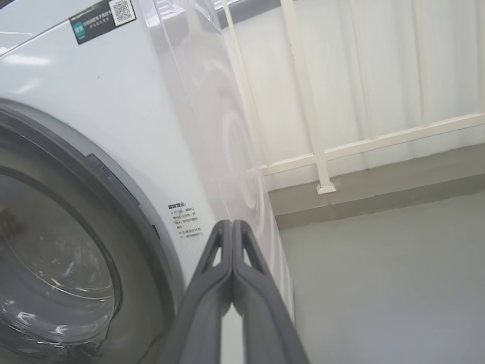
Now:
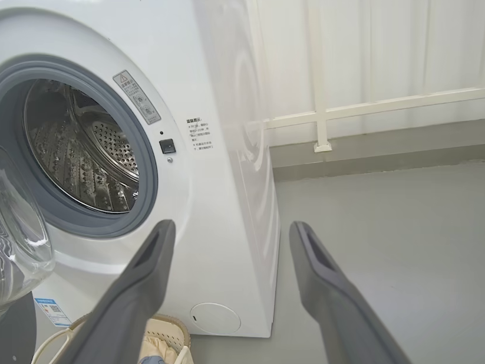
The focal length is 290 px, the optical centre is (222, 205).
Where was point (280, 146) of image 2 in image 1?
[280, 189]
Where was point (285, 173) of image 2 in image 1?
[289, 219]
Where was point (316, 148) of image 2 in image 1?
[319, 190]
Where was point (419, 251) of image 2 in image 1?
[456, 303]
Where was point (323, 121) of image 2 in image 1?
[323, 162]
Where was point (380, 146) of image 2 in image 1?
[386, 182]
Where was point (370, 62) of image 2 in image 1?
[363, 99]
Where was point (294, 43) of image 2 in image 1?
[283, 89]
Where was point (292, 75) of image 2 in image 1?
[284, 119]
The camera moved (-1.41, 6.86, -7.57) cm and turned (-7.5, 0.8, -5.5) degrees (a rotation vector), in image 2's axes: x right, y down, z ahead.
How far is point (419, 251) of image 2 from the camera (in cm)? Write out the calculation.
Match in image 1: (456, 303)
Lens distortion: too large to triangulate
Depth by eye ≈ 77.1 cm
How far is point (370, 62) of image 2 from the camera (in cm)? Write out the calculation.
Match in image 1: (363, 99)
Lens distortion: small
Corrected for the turn = (363, 99) rotated by (7.5, -0.8, 5.5) degrees = (378, 69)
Parallax in x = 378 − 370 = 8 px, too small to triangulate
Depth by eye ≈ 114.3 cm
